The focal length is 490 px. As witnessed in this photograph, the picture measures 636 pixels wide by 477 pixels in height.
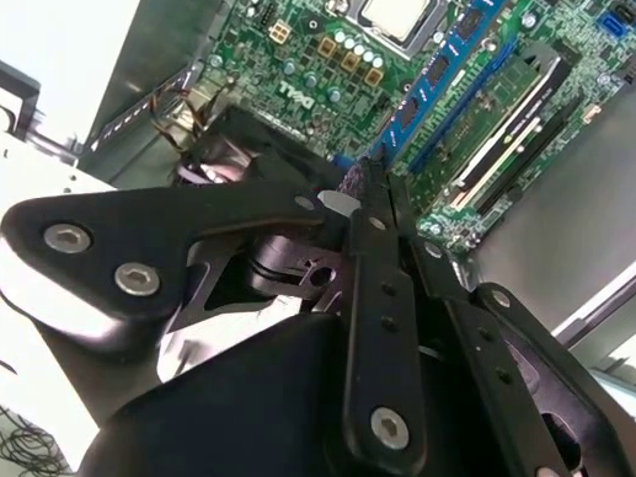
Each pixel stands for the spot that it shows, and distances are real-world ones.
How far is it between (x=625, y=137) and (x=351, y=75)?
0.178 m

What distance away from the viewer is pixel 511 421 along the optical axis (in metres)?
0.074

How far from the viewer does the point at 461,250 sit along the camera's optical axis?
390 mm

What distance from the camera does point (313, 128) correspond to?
0.345 m

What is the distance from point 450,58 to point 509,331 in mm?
97

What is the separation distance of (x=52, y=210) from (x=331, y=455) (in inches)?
2.21

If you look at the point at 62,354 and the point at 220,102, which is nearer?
the point at 62,354

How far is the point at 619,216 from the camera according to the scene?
0.262m

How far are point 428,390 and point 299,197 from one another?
55mm

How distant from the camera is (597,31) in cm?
29.4

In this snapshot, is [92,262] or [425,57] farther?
[425,57]

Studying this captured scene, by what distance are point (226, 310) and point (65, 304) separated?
0.134ft

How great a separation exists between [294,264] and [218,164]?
0.484 feet

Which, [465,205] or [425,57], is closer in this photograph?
[425,57]

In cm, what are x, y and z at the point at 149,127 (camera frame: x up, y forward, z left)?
(6.4, 28.3, 9.7)

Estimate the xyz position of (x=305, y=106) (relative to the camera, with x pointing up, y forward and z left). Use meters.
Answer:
(0.093, 0.340, 0.008)

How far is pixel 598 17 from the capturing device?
0.290 metres

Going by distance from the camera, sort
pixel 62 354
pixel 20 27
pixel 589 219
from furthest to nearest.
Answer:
pixel 589 219, pixel 20 27, pixel 62 354

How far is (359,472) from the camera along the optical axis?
6.1 cm

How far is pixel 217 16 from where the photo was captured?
31.5 cm

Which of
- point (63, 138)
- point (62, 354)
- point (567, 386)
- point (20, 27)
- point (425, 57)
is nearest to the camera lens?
point (62, 354)

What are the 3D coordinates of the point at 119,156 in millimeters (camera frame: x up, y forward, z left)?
(42, 253, 101)

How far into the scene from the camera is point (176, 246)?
8.4cm
